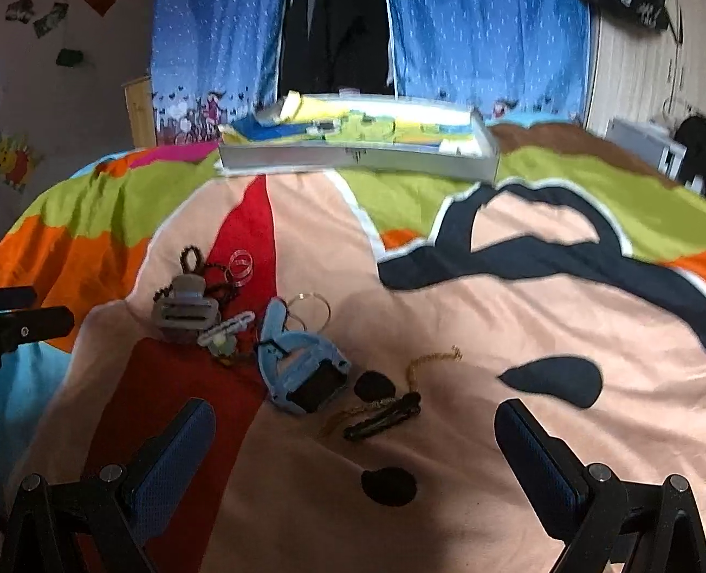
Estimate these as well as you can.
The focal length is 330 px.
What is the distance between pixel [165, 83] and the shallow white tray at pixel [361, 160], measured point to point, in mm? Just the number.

1255

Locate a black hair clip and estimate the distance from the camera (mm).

[383, 420], 191 mm

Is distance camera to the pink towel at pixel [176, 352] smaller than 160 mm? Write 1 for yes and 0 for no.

Not in this picture.

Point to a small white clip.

[226, 330]

